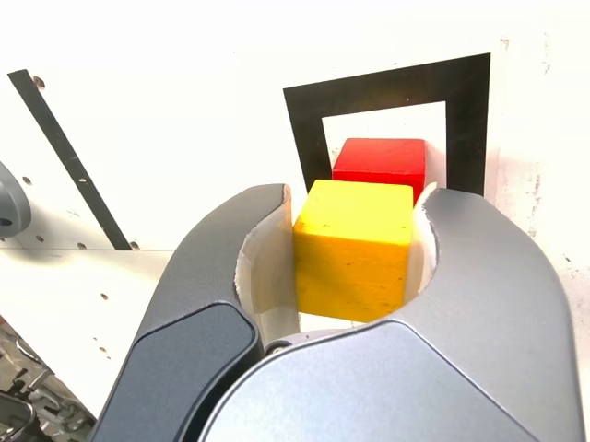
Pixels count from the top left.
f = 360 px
Determine the distance from the surface at x=465, y=310 to the surface at x=179, y=201. Write numbers in words.
Answer:
Twenty-three centimetres.
What distance separates the surface at x=446, y=79 from the camera? Write numbers in words.
Answer:
Sixteen centimetres.
Can you tell if the surface at x=465, y=310 is closer to the camera than the surface at x=91, y=96? Reply YES or NO.
Answer:
YES.
How far from the camera would you say the surface at x=179, y=201 is? Write numbers in words.
Answer:
Twenty-six centimetres.
Which one is deeper in the image, the surface at x=27, y=251 or the surface at x=122, y=172?
Answer:
The surface at x=27, y=251.
